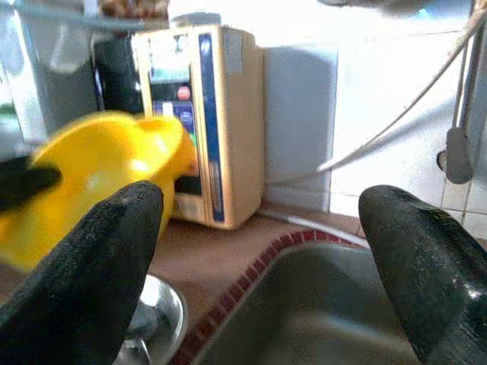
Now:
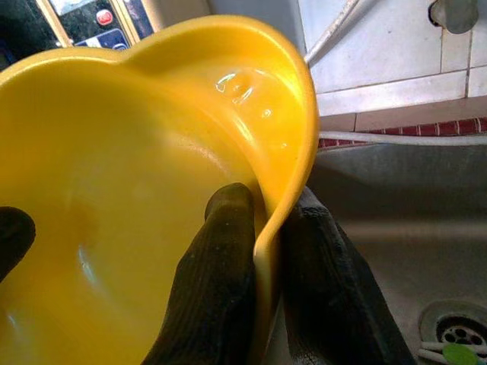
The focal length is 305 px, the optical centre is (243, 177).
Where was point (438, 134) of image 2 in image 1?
hidden
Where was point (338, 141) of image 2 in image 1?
[340, 240]
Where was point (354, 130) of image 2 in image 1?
[355, 233]
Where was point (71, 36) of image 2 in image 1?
[154, 100]
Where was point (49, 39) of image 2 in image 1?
[136, 96]
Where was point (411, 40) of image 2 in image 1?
[420, 174]
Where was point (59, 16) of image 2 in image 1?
[151, 84]
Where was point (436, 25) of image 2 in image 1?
[441, 169]
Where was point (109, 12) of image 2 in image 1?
[188, 92]
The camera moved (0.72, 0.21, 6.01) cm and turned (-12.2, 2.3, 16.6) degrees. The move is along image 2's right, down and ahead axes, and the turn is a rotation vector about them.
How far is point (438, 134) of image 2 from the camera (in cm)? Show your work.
In image 1: hidden, so can't triangulate
Depth by eye: about 35.5 cm
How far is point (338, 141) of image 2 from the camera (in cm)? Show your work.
In image 1: (340, 240)
Lens distortion: small
Without the rotation = (340, 240) rotated by (12.2, -2.3, -16.6) degrees = (330, 147)
Parallax in x = 330 - 338 = -8 px, too small to triangulate
Depth by eye: about 40.4 cm
